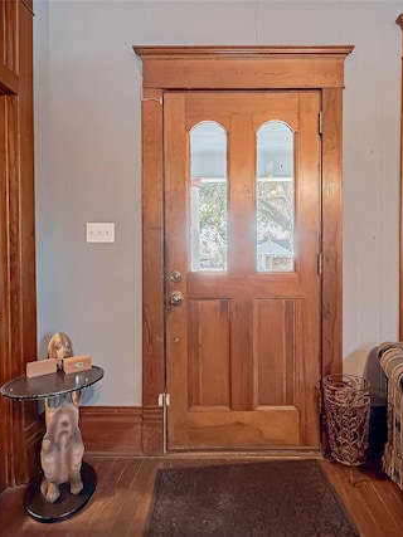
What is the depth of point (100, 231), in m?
1.935
